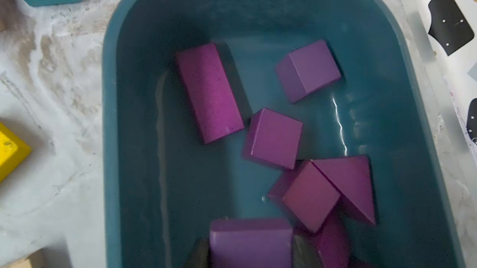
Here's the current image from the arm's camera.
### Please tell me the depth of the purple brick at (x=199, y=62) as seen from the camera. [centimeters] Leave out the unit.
17.0

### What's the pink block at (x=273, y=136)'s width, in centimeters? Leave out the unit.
3.2

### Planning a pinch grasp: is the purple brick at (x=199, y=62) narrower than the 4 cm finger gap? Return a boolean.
True

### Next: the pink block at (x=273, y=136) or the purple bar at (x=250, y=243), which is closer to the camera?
purple bar

